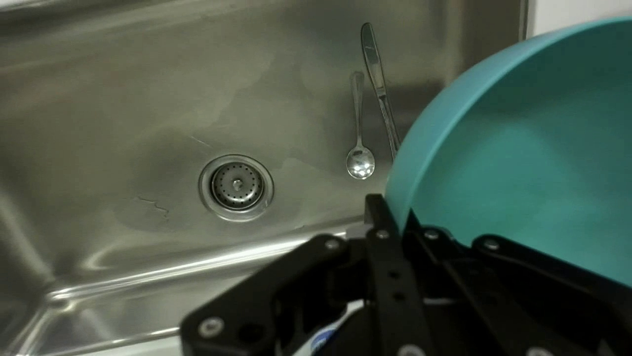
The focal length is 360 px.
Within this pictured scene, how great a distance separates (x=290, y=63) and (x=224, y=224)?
284 millimetres

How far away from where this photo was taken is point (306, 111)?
20.44 inches

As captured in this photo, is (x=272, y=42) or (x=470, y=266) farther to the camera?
(x=272, y=42)

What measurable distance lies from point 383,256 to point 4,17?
55.9 centimetres

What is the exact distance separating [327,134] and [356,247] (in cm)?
42.0

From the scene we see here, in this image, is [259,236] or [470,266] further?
[259,236]

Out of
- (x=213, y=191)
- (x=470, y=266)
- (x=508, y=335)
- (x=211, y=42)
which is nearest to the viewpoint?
(x=508, y=335)

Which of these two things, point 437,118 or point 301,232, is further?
point 301,232

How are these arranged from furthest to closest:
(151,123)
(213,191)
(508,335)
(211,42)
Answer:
(213,191), (151,123), (211,42), (508,335)

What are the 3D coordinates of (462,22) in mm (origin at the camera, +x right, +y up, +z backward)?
(180, 196, -456)

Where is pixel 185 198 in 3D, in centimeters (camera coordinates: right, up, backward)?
(-21.0, -3.0, -57.4)

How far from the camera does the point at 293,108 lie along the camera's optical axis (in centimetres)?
51.7

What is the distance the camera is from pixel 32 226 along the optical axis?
1.882 ft

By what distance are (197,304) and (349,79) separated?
0.41 meters

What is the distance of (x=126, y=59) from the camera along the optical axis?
469 mm

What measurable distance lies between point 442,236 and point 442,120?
0.04 m

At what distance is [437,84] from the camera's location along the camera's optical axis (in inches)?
19.96

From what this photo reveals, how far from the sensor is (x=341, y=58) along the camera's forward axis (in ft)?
1.60

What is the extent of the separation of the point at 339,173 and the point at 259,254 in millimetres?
194

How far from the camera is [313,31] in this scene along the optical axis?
1.538 ft

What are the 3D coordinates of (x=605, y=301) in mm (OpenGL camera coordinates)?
(74, -31, -93)

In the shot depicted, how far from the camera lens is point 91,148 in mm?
521

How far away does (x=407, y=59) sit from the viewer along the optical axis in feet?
1.61
